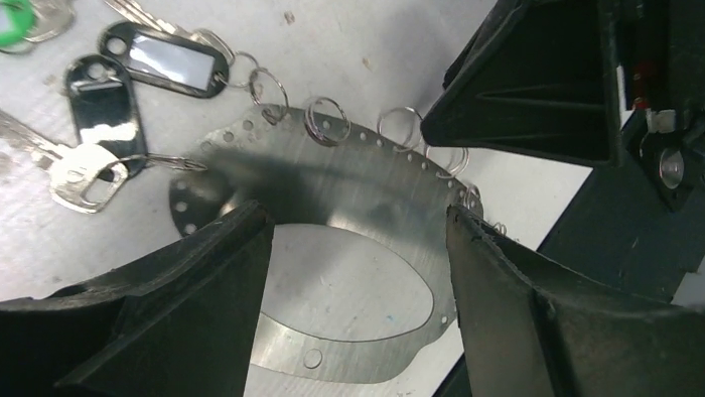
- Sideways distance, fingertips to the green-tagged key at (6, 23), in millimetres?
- About 123 millimetres to the left.
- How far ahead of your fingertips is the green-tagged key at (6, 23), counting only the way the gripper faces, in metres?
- 0.050 metres ahead.
